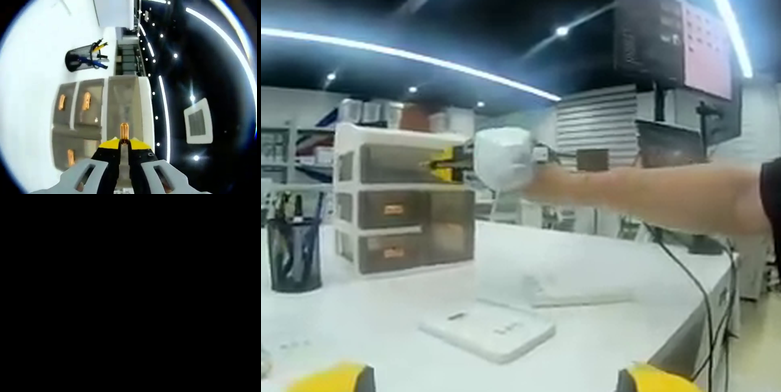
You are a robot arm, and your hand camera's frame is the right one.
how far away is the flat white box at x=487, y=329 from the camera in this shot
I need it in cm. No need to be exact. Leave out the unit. 30
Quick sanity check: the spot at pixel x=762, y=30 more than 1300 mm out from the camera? yes
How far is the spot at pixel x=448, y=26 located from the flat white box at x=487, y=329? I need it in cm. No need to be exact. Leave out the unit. 383
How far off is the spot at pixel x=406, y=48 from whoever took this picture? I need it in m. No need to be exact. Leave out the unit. 3.83
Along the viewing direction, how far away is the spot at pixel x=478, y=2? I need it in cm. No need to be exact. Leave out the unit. 300
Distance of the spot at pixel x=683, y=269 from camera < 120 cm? yes
